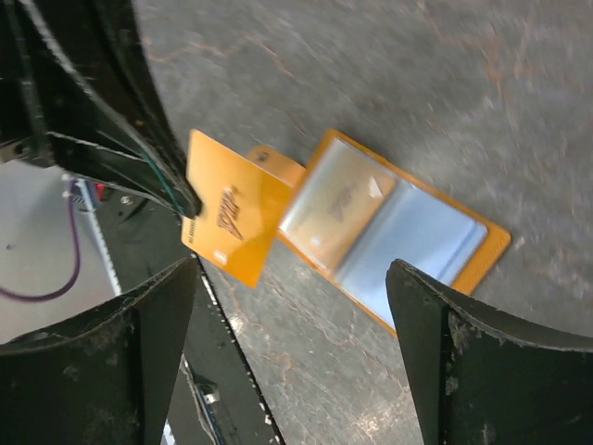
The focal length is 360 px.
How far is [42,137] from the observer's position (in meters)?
0.175

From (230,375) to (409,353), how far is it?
0.256 m

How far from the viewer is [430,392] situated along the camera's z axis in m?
0.102

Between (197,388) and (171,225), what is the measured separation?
6.63 inches

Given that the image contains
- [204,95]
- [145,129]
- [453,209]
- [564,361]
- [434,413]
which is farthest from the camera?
[204,95]

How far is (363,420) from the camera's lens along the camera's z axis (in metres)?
0.274

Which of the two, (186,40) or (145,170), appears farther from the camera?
(186,40)

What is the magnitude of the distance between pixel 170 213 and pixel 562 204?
349 millimetres

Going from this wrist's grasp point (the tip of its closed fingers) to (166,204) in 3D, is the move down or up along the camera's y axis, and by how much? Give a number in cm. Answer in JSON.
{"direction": "up", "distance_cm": 2.8}

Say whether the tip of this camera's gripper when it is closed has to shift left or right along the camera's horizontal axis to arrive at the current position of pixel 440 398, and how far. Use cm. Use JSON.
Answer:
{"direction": "right", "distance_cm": 4.1}

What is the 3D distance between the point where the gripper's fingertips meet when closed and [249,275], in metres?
0.055

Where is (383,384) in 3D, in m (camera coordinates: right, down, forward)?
(0.066, 0.120, 0.270)

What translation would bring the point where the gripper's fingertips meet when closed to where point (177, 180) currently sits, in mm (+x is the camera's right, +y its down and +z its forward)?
(-56, -39, 29)

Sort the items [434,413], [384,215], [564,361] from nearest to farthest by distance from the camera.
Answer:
[564,361], [434,413], [384,215]

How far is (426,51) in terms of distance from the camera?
0.279 m

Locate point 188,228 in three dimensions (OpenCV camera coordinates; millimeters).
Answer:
(-59, 3, 203)

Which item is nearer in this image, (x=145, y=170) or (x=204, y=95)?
(x=145, y=170)

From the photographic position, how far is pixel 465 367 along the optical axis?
8.1cm

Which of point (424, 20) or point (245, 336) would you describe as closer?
point (424, 20)

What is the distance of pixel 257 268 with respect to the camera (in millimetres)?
192

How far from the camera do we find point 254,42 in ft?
1.199

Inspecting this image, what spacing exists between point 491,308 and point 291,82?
0.294 m

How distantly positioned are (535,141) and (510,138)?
0.56 inches

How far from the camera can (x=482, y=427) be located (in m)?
0.076

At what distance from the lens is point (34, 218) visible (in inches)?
21.07

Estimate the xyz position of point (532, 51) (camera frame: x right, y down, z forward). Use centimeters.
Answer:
(16.1, -11.7, 24.4)
